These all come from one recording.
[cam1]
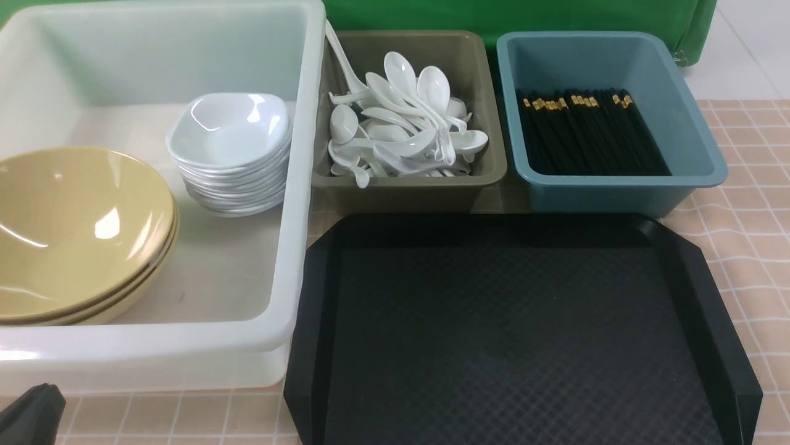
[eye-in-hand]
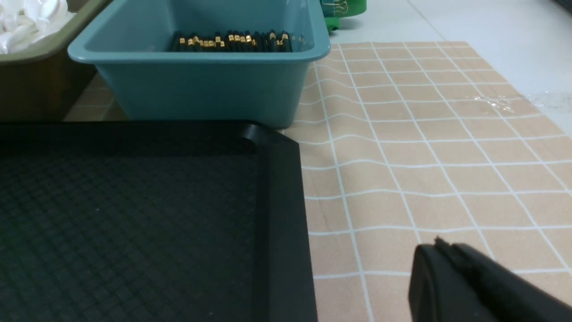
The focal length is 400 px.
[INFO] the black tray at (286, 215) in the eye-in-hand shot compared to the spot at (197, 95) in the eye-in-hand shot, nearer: The black tray at (286, 215) in the eye-in-hand shot.
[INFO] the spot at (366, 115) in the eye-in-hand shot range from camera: 0.445 meters.
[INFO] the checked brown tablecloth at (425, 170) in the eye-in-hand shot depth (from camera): 0.373 meters.
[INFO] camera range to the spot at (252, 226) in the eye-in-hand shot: 0.313 meters.
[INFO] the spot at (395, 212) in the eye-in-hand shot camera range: 0.328 meters.
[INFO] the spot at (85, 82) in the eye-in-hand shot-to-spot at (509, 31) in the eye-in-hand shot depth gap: 0.190 meters.
